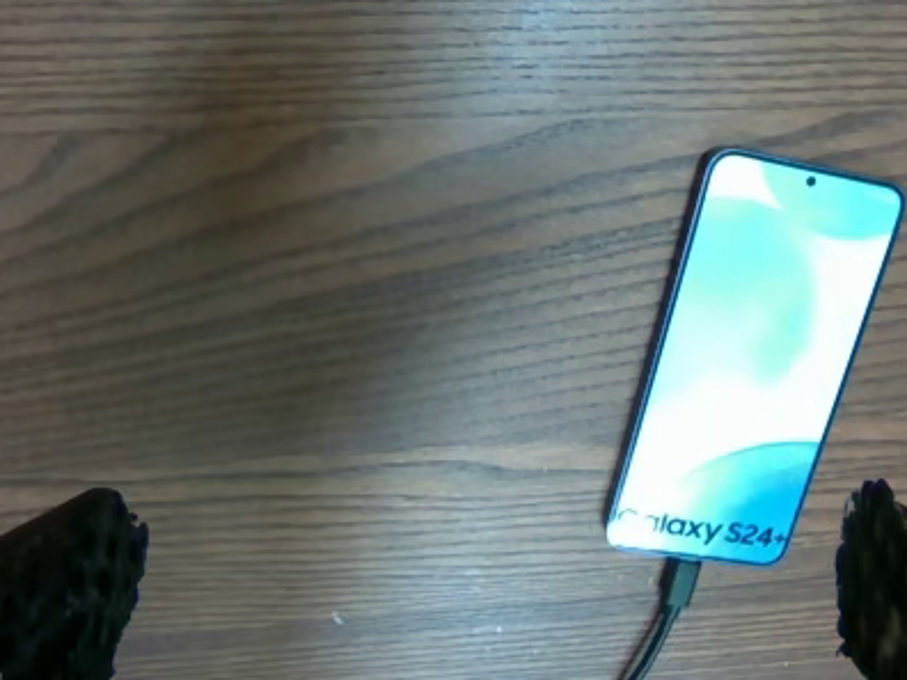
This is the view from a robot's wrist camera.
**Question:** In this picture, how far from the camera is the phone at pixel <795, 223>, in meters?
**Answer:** 0.261

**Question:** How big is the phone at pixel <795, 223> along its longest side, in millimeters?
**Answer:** 158

